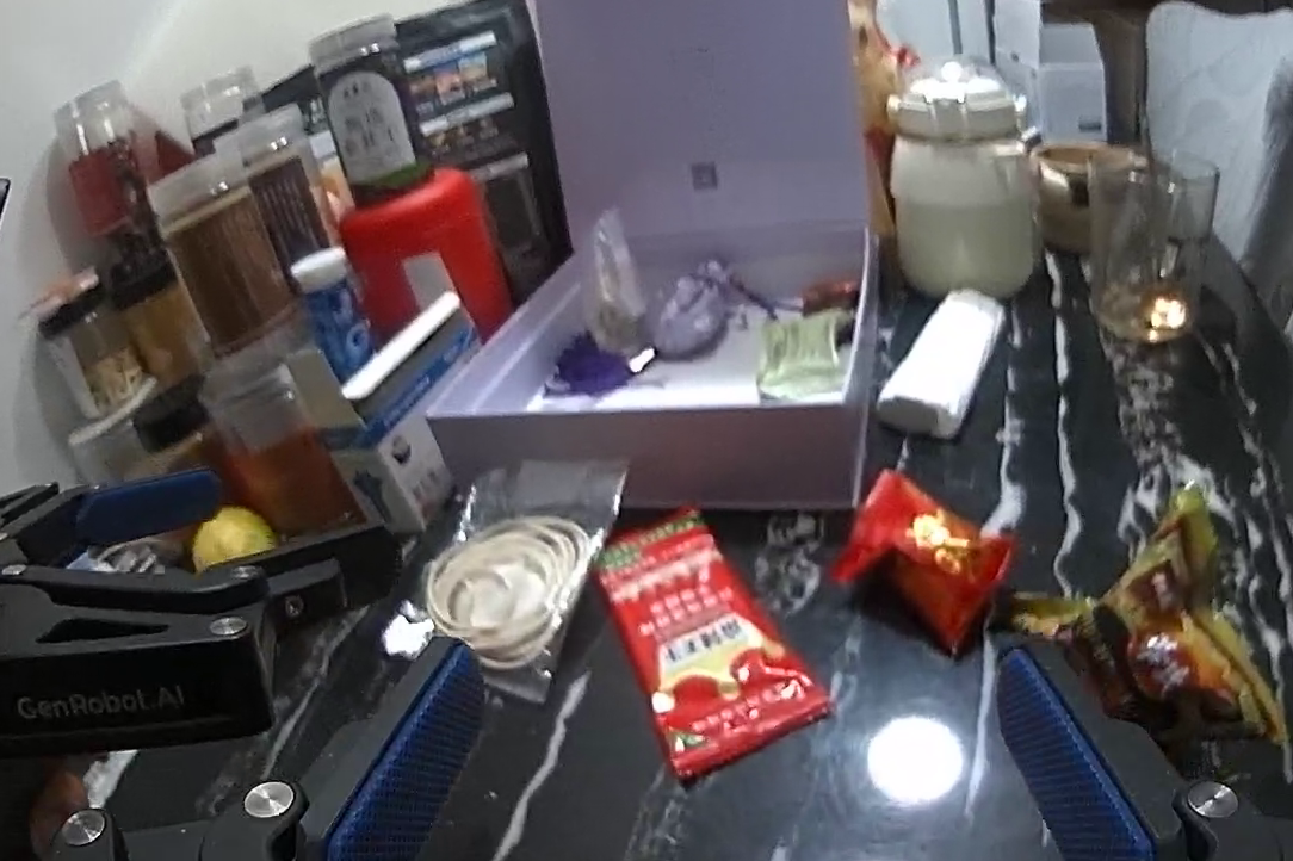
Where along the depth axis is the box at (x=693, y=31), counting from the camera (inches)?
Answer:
About 17.5 in
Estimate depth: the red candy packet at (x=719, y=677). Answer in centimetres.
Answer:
About 26.3 cm
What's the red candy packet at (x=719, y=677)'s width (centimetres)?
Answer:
About 5.5 cm
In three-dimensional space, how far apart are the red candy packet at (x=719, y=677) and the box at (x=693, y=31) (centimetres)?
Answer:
About 40.7 cm
